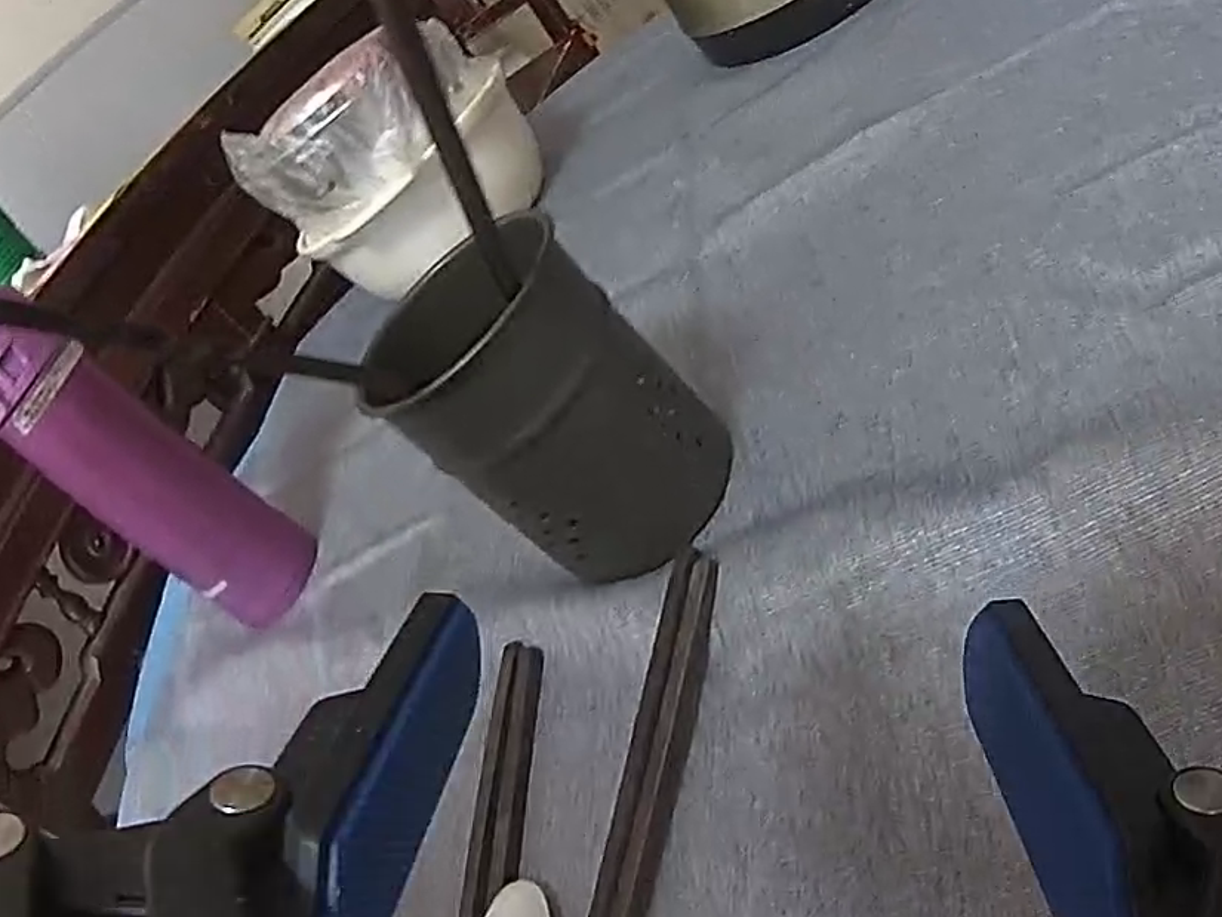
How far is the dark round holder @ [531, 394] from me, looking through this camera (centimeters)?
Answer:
Around 24.6 cm.
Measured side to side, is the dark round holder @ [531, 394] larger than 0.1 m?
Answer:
No.
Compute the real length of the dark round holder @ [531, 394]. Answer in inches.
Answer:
Around 4.8 in.
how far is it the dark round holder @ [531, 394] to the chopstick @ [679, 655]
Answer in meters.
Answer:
Around 0.085 m.
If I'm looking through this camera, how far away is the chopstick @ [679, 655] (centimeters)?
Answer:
Around 25.2 cm.
